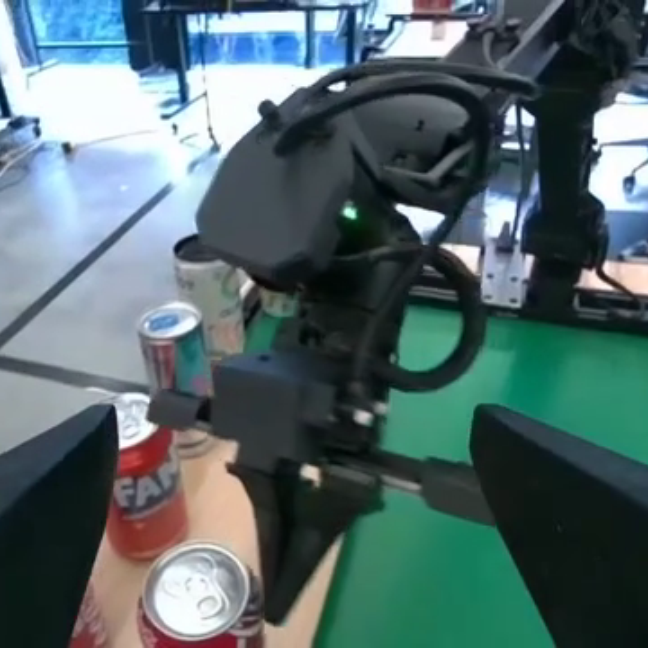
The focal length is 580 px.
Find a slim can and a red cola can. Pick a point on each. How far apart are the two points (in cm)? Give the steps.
Slim can: at (209, 278), depth ≈ 51.3 cm
Red cola can: at (202, 600), depth ≈ 29.1 cm
Offset in the image plane ≈ 18.1 cm
Depth offset = 51.3 − 29.1 = 22.2 cm
Total distance = √(offset in the image plane² + depth offset²) = √(18.1² + 22.2²) = 28.6 cm
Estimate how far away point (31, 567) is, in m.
0.07
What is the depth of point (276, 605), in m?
0.30
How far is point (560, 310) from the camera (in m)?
0.73
